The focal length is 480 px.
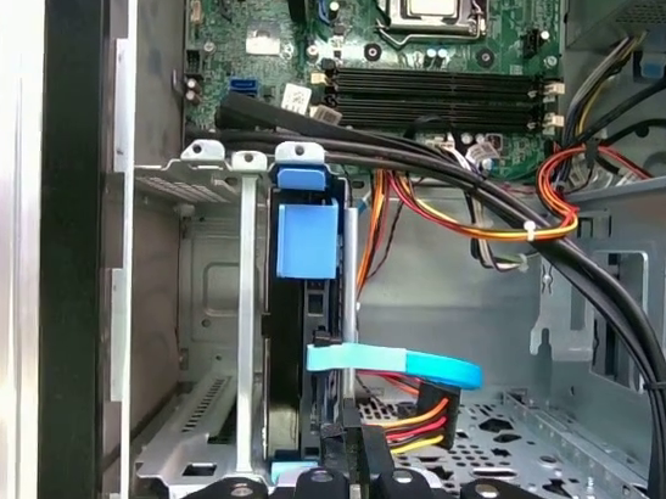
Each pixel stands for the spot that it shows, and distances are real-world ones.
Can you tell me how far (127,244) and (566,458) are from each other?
8.92 inches

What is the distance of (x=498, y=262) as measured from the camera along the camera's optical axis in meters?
0.292

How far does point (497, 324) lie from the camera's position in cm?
33.5

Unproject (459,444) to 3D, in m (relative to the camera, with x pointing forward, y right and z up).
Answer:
(0.255, 0.067, -0.104)

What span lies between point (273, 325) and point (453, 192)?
0.647 feet

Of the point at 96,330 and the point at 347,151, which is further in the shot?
the point at 347,151

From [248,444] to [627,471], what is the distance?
177mm

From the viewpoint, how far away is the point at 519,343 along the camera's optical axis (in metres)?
0.335

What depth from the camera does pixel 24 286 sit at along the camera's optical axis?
1.033 ft

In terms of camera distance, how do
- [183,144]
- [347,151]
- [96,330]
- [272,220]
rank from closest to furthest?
[96,330]
[272,220]
[347,151]
[183,144]

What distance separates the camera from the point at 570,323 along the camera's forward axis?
277 millimetres

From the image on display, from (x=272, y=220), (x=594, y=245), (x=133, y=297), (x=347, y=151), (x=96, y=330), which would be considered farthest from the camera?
(x=594, y=245)

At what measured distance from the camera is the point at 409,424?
18.1 centimetres

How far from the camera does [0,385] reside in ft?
1.033

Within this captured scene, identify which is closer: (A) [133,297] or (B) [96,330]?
(B) [96,330]

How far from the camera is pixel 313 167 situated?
173mm

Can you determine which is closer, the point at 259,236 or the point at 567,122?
the point at 259,236

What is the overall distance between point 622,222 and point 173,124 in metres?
0.256

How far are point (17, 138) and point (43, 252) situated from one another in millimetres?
218

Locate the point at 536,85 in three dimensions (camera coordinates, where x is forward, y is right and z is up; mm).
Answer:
(309, 130, 105)

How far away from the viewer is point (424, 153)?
256 millimetres

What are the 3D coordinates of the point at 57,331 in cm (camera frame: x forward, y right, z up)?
(14.9, -8.7, -2.6)

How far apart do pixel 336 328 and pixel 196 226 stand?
0.570ft
